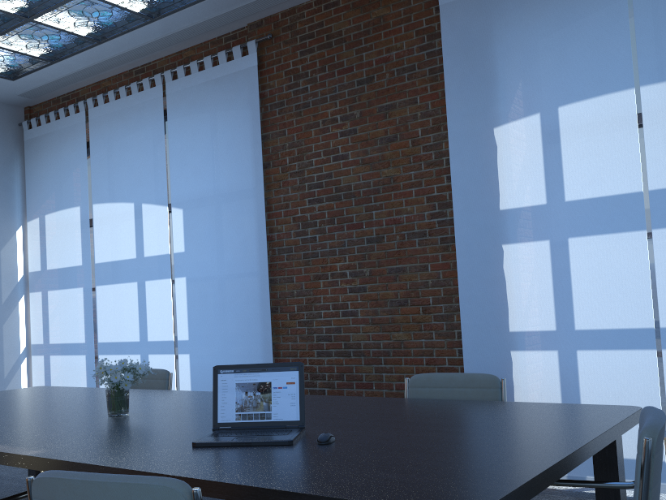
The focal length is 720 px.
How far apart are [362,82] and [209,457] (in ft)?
13.7

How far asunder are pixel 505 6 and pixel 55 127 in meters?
5.44

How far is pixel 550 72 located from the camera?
16.6ft

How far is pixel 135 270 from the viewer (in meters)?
7.44

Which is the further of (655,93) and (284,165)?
(284,165)

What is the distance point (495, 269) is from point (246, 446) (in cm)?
303

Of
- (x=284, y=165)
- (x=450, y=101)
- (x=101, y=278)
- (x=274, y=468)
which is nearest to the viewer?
(x=274, y=468)

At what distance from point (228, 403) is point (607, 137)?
3.22 m

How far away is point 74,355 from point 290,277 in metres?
3.17

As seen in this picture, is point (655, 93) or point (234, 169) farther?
point (234, 169)

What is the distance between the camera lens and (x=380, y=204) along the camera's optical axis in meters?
5.87

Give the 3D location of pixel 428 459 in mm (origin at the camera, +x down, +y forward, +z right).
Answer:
(665, 2277, 303)

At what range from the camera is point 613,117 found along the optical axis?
4.81 m

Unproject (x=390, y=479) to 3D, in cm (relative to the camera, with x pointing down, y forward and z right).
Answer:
(65, 204, 16)

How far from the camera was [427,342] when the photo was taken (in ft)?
18.4

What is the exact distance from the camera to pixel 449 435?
8.78 feet

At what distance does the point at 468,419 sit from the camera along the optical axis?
3.02 metres

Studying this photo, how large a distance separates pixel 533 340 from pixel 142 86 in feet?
16.1

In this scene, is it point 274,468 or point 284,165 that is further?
point 284,165

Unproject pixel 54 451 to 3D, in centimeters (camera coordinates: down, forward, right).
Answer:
(78, 272, -108)

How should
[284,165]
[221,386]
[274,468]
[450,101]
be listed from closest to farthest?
[274,468] < [221,386] < [450,101] < [284,165]

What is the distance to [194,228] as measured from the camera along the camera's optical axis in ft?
22.9

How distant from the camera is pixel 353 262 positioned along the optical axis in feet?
19.7
